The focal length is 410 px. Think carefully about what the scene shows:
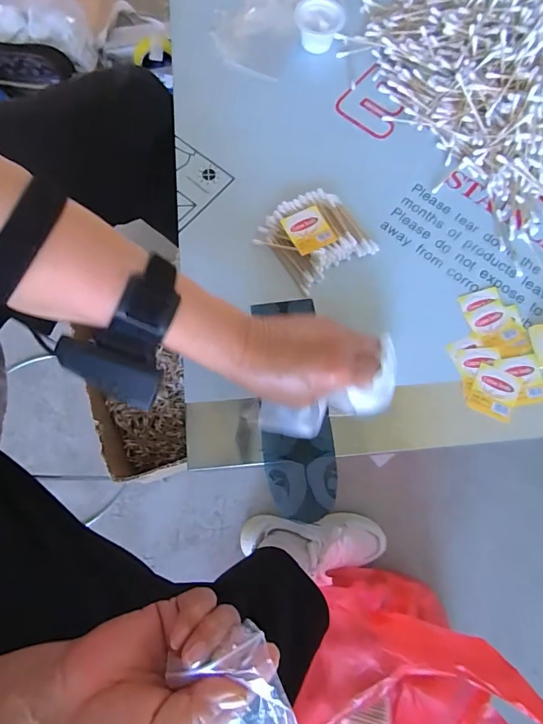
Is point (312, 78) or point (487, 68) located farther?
point (312, 78)

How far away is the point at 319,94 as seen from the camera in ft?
1.49

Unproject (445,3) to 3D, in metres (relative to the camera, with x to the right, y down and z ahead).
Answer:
(0.185, -0.380, 0.429)

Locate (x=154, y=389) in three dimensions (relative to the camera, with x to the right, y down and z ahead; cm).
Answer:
(-8.0, 1.8, 27.6)

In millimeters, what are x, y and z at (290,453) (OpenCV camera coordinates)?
(17, 78, 349)

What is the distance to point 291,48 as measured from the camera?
461mm

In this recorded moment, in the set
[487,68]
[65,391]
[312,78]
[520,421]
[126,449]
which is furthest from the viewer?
[65,391]

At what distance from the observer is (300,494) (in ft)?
1.11

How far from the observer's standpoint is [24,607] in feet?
1.01

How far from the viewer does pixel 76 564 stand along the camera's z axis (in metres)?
0.34

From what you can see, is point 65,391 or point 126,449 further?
point 65,391

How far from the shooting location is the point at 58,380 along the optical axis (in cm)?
82.6

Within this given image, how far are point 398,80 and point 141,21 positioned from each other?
0.87 m

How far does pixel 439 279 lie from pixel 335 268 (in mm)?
103

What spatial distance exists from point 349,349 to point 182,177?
260mm

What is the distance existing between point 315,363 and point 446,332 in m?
0.16

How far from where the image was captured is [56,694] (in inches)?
8.64

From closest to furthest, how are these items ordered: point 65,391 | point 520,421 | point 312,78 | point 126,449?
point 520,421
point 312,78
point 126,449
point 65,391

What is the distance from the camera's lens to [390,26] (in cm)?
45.2

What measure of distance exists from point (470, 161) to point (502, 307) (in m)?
0.16

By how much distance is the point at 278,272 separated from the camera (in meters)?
0.39

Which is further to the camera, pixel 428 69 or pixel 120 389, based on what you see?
pixel 428 69

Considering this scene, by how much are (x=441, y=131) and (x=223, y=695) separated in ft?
1.68
